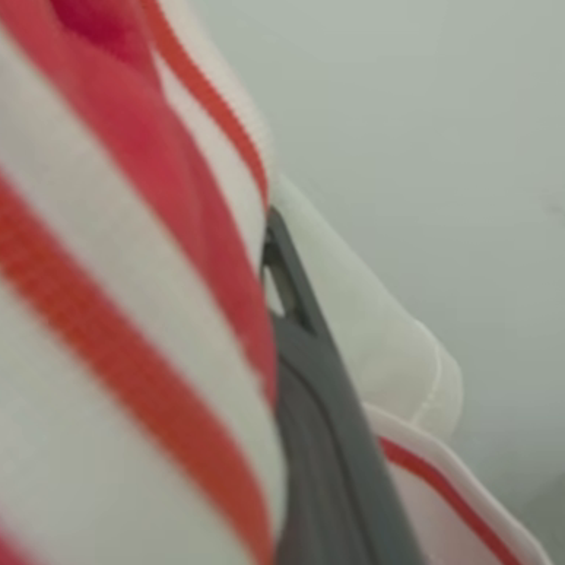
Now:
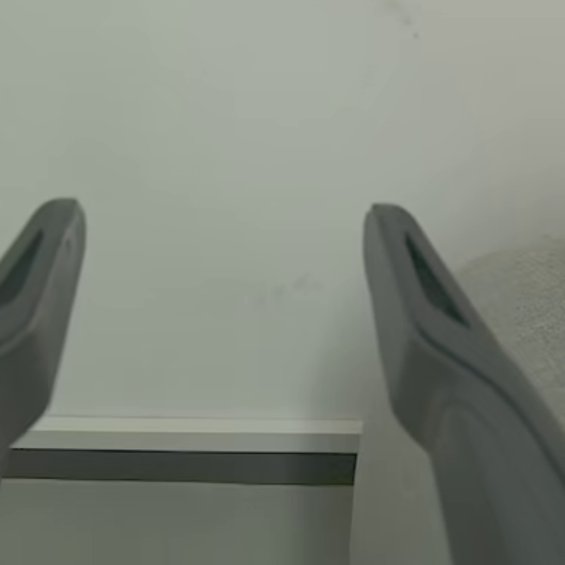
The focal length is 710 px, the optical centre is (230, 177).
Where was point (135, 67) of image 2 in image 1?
[341, 232]
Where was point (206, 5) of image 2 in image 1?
[406, 197]
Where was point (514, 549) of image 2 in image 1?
on the gripper
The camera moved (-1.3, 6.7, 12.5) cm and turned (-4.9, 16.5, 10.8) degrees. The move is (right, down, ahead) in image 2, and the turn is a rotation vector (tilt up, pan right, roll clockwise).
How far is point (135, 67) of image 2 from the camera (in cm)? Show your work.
In image 1: (341, 232)
Lens distortion: small
With the camera's turn undone = (341, 232) rotated by (4.9, -16.5, -10.8) degrees = (139, 169)
Disparity in y = 169 - 67 = 102 px
Pixels from centre = 169 - 177 = -8 px
Depth = (focal length × move down - pixels from centre × move ahead) / disparity = (710 × 6.7 - (-8) × 12.5) / 102 = (4757 - (-100)) / 102 = 4857 / 102 = 47.6 cm
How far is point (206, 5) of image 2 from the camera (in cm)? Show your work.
In image 1: (406, 197)
Lens distortion: small
With the camera's turn undone = (406, 197) rotated by (4.9, -16.5, -10.8) degrees = (194, 123)
Disparity in y = 123 - 5 = 118 px
Pixels from centre = 123 - 177 = -54 px
Depth = (focal length × move down - pixels from centre × move ahead) / disparity = (710 × 6.7 - (-54) × 12.5) / 118 = (4757 - (-675)) / 118 = 5432 / 118 = 46.0 cm
